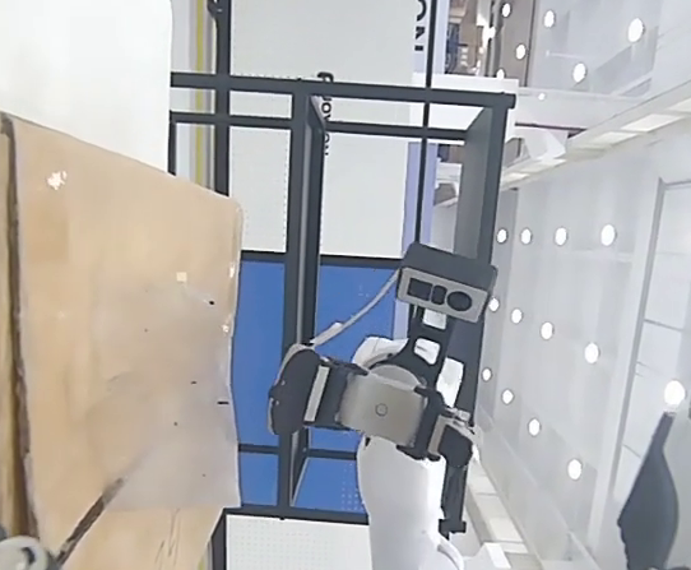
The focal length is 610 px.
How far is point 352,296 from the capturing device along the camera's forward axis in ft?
10.85

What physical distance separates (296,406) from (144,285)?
0.612ft

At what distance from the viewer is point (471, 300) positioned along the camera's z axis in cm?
43.1

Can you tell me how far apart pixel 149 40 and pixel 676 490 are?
75.7 centimetres

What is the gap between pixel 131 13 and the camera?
26.30 inches

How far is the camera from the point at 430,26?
3.29m

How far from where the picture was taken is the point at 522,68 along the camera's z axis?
21.694 ft

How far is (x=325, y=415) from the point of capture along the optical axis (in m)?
0.42

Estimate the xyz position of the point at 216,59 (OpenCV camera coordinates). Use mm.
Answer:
(-622, -1076, 3160)

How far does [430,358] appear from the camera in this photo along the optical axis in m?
0.50

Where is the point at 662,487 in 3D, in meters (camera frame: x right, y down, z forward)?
(0.056, 0.035, 0.100)

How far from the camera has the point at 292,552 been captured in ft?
10.75

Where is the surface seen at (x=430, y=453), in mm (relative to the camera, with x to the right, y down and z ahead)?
(58, 113, 403)

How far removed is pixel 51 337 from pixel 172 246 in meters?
0.11

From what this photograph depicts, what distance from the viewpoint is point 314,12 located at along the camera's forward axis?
10.463 feet
